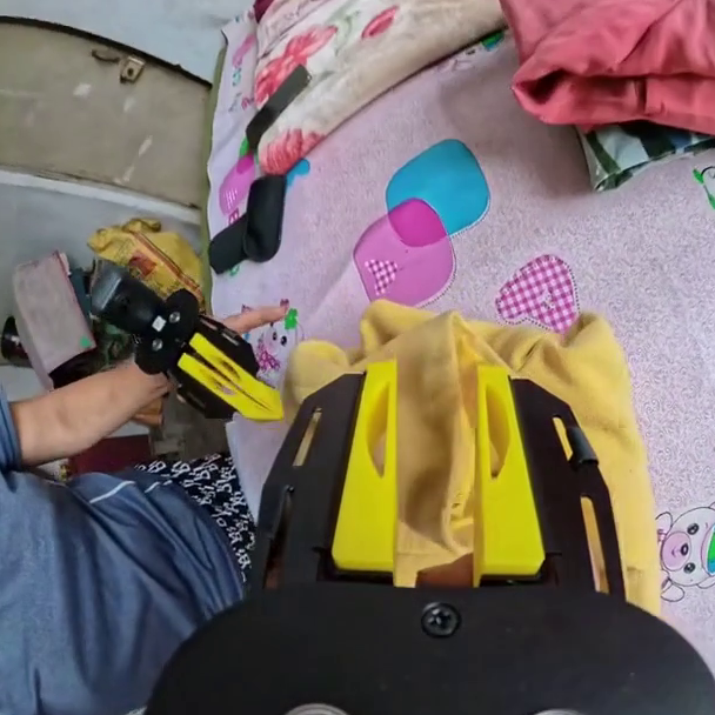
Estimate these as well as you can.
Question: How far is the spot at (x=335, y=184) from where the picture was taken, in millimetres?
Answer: 593 millimetres

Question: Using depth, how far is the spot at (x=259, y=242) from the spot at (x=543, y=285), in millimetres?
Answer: 577 millimetres

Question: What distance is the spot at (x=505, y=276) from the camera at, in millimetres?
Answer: 389 millimetres

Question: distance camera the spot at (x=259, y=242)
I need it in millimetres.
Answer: 689 millimetres

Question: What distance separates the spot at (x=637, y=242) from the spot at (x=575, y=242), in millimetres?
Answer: 80 millimetres

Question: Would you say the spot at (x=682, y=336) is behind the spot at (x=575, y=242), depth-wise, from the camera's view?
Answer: no

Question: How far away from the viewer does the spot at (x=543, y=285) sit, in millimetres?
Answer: 357 millimetres

